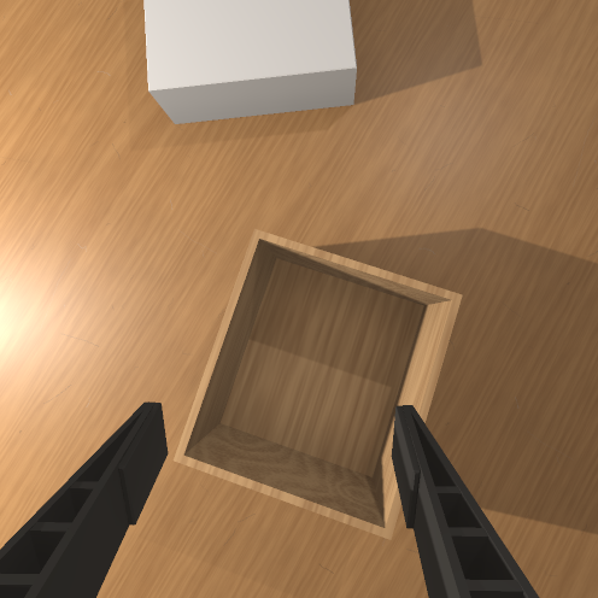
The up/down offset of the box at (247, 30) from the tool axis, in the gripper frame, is 0.147 m up.
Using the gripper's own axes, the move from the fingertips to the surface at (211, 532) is 0.077 m to the left, 0.237 m down and 0.161 m forward.
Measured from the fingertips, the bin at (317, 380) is 0.244 m away.
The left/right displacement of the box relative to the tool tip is 0.046 m to the left.
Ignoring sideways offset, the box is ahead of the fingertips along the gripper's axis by 0.285 m.
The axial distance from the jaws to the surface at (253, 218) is 0.276 m.
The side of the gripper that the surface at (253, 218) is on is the left.
